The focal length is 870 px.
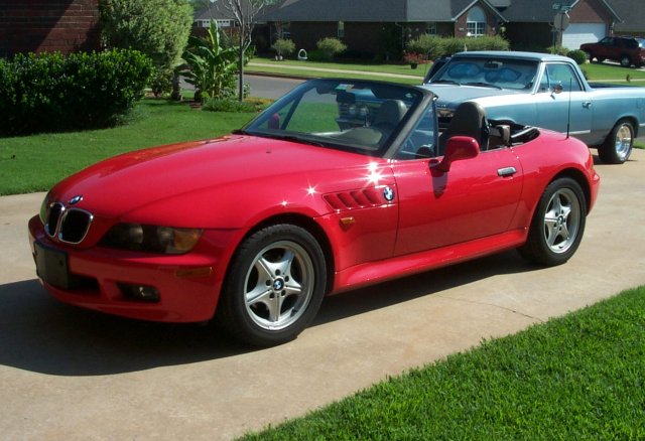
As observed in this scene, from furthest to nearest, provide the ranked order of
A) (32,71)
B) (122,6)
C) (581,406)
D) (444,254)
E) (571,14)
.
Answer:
(571,14) → (122,6) → (32,71) → (444,254) → (581,406)

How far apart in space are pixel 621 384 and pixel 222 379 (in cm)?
207

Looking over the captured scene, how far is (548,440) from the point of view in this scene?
151 inches

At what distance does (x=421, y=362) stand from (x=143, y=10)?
14287 mm

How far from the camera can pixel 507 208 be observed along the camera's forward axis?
21.0 feet

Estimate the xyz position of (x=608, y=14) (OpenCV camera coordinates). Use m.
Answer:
(21.84, -15.76, 66.19)

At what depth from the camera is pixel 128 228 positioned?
185 inches

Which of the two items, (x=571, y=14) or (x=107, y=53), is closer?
(x=107, y=53)

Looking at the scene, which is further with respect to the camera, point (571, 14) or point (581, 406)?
point (571, 14)

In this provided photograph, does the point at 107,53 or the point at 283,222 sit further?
the point at 107,53

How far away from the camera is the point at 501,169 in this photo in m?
6.33

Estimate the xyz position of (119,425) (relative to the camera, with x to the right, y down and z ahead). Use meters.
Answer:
(-0.94, 0.95, 4.01)

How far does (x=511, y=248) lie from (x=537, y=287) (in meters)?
0.37

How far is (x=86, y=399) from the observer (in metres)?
4.28

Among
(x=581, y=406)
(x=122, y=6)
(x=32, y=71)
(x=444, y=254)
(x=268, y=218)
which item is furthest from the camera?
(x=122, y=6)

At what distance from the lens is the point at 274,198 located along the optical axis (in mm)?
4922

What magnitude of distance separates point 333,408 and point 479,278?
288 centimetres

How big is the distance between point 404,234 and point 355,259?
1.44ft

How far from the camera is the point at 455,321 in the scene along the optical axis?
565 centimetres

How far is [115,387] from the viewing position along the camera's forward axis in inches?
175

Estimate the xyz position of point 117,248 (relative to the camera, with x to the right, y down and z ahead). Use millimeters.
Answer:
(-1116, 151, 4711)

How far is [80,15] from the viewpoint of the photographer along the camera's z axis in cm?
1622

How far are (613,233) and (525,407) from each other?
15.2 feet
